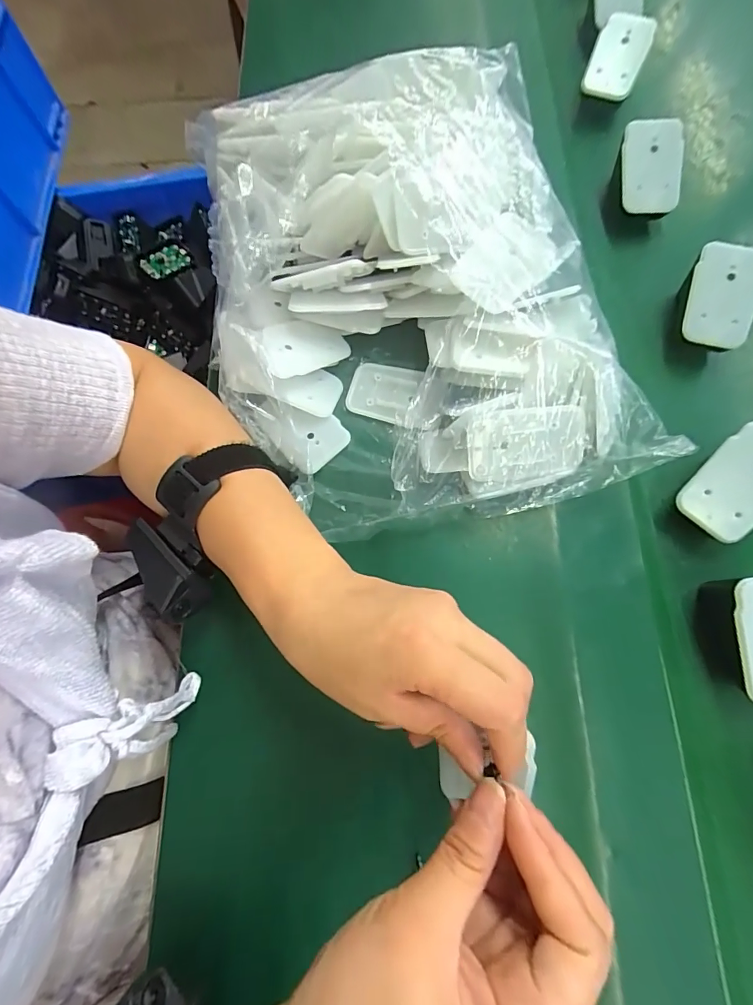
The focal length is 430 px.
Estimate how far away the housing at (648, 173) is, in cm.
33.1
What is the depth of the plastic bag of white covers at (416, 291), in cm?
28.5
